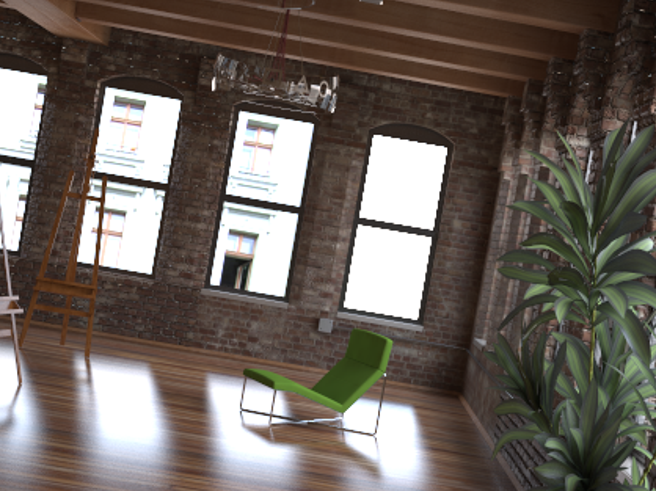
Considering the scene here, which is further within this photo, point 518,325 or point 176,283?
point 176,283

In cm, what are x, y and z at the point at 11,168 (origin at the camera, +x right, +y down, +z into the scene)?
(-342, -83, 1536)

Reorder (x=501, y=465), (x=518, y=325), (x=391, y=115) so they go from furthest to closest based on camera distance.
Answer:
(x=391, y=115)
(x=518, y=325)
(x=501, y=465)

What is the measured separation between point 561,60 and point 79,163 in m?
6.65

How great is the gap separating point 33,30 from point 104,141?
1.39m

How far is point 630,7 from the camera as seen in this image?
735 centimetres

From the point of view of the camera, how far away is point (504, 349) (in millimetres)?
4525

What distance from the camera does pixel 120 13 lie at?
13251mm

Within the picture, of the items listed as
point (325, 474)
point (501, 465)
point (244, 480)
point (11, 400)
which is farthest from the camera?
point (501, 465)

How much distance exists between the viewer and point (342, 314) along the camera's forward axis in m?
15.2

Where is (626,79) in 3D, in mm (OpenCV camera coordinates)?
(1839, -1024, 8469)

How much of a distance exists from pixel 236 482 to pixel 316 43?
4.89 metres

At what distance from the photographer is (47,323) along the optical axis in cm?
1520

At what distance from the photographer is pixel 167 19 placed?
13246 mm

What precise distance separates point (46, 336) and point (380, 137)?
13.6 feet

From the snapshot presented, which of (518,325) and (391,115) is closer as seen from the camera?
(518,325)

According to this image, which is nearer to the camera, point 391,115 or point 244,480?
point 244,480

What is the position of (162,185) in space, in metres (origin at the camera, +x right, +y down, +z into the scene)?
(-1.80, -0.65, 15.32)

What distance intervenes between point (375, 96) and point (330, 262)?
187 cm

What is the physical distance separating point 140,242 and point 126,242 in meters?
0.15

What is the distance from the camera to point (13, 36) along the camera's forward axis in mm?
15137

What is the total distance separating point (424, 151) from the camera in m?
15.3

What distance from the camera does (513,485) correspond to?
32.1 ft
